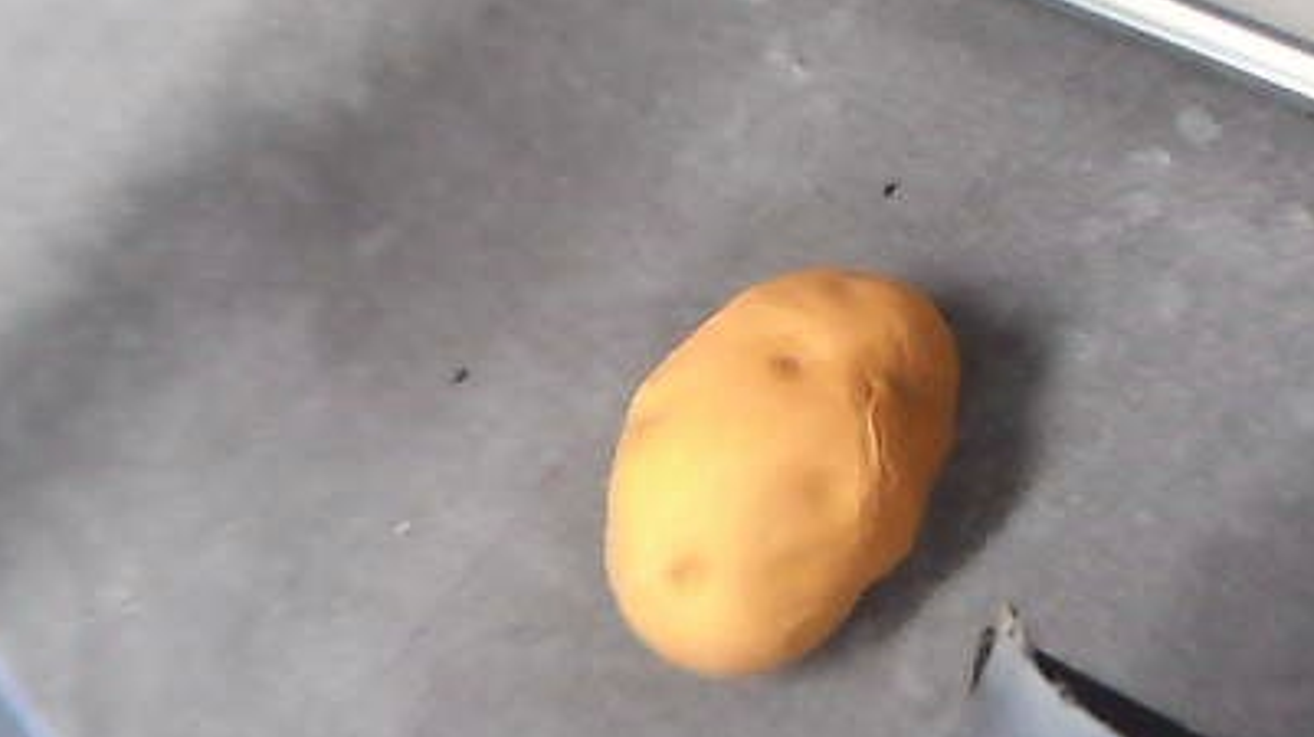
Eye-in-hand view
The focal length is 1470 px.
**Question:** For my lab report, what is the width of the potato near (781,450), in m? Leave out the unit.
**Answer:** 0.064

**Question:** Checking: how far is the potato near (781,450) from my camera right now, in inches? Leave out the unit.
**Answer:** 11.7

